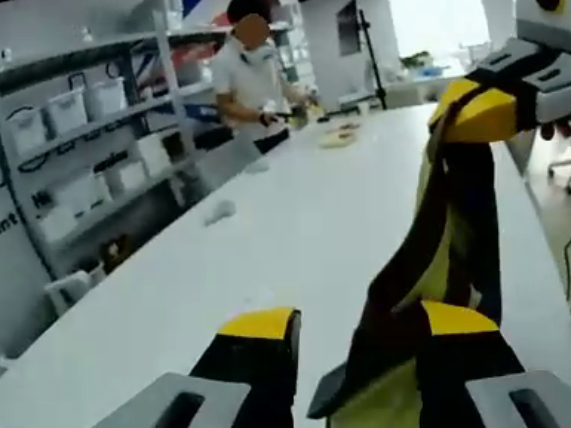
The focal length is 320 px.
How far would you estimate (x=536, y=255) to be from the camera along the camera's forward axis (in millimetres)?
452

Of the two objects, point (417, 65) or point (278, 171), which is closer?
point (278, 171)

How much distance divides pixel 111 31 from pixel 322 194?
9.131 ft

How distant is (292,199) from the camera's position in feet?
3.501

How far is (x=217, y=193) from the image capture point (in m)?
1.367

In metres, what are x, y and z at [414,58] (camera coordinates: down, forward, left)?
(-1.966, 3.386, -1.595)

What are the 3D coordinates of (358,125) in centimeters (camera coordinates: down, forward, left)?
(-51.0, 171.9, -41.2)

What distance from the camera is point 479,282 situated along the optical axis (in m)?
0.182

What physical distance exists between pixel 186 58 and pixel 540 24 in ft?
11.685

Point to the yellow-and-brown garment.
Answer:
[442, 239]

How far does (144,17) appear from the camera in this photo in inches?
90.29

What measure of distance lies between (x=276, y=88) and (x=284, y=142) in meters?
0.329

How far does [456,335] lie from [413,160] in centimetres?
106.4

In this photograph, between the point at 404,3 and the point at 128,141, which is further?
the point at 404,3

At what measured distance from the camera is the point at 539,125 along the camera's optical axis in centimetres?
14.2

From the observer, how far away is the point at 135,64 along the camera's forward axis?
262.8cm

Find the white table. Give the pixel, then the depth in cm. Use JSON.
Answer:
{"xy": [242, 253], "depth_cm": 83.9}

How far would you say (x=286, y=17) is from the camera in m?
4.088

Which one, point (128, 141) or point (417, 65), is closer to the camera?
point (128, 141)
